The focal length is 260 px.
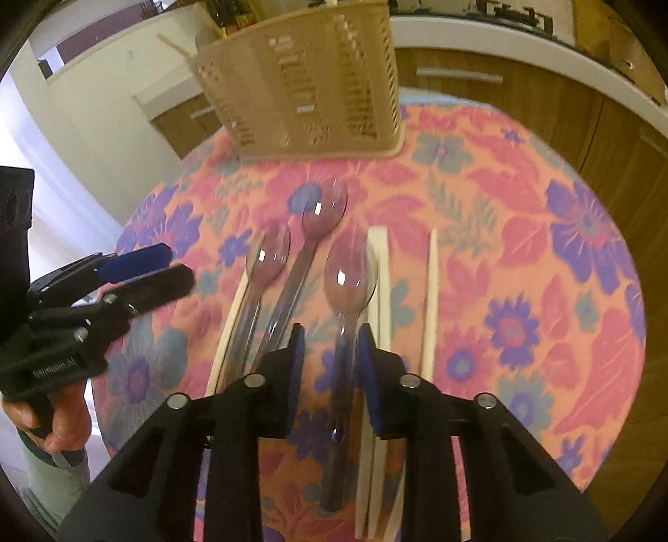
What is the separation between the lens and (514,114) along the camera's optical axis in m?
0.300

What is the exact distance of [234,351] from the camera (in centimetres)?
15.8

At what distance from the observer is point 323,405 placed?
0.429 feet

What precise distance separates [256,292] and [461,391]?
148mm

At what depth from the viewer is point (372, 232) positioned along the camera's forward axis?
17.6 centimetres

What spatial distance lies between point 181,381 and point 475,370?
0.198 m

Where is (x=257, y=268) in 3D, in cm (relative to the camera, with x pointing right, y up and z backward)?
(-5.5, 0.2, -18.1)

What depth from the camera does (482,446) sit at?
0.050 m

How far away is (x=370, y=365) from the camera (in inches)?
3.54

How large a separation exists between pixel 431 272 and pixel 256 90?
0.683ft

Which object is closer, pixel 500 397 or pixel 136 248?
pixel 500 397

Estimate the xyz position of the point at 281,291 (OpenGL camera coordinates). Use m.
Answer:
(-0.035, -0.013, -0.172)

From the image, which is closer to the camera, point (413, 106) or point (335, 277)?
point (335, 277)

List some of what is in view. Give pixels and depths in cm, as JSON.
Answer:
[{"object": "spoons", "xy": [346, 274], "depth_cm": 15.8}]

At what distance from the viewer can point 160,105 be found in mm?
414

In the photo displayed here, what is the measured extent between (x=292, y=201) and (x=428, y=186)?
0.377 feet

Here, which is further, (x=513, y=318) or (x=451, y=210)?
(x=451, y=210)

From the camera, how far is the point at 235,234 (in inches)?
8.32
